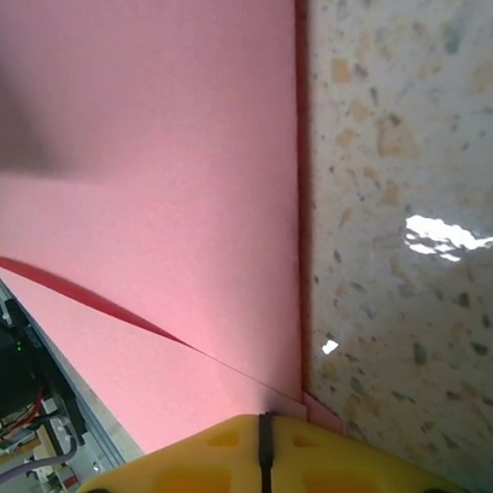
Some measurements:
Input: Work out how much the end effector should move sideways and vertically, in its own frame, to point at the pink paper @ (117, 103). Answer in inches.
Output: 1.0 to the left, 2.4 up
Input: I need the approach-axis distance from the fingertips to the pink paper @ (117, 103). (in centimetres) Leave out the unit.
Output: 1.2
